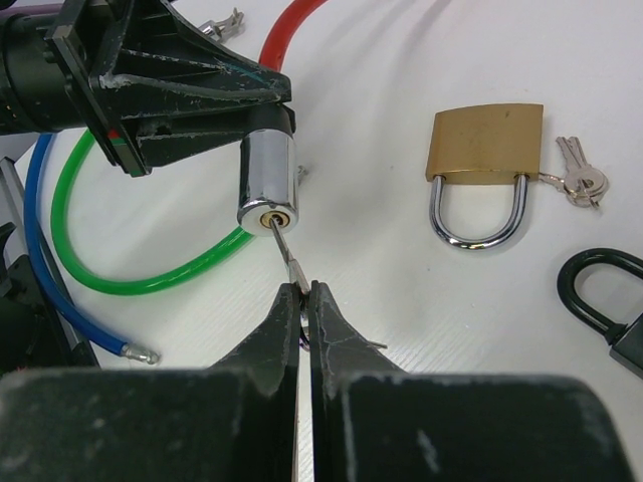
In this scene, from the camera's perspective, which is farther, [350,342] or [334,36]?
[334,36]

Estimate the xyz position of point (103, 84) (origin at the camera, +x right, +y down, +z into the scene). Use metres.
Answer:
(-0.094, -0.067, 0.184)

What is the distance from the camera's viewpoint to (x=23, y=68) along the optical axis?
0.201m

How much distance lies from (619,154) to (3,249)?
0.572 meters

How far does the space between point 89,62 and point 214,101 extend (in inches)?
2.26

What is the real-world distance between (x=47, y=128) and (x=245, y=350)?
0.203 metres

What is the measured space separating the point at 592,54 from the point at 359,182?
0.569ft

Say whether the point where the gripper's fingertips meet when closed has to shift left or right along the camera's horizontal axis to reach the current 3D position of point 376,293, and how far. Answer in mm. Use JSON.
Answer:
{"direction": "right", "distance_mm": 40}

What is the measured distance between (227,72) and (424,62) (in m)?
0.200

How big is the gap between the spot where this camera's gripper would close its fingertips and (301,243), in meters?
0.168

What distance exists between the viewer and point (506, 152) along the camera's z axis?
265 mm

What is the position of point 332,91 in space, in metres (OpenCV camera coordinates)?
(0.009, -0.127, 0.371)

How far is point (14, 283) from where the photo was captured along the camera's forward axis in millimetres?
414

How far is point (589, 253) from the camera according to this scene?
22.6cm

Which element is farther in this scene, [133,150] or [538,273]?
[538,273]

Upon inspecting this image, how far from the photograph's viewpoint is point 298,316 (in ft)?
0.363

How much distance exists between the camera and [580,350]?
220mm

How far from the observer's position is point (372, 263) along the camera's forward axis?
287mm

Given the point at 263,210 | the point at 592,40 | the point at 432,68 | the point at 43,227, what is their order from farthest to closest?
1. the point at 43,227
2. the point at 432,68
3. the point at 592,40
4. the point at 263,210

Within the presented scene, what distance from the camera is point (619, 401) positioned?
205 millimetres

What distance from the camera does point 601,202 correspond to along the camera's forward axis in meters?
0.246

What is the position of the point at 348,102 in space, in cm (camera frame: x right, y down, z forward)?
(2.2, -11.3, 35.8)

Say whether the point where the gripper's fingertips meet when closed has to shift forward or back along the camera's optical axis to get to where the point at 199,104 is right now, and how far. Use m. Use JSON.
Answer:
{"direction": "forward", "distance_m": 0.045}

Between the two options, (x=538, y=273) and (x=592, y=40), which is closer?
(x=538, y=273)

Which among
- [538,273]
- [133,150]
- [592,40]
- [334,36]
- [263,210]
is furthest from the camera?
[334,36]

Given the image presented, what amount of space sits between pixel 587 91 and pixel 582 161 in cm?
5.4

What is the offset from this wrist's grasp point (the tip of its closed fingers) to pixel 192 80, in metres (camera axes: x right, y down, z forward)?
(-0.055, -0.091, 0.050)
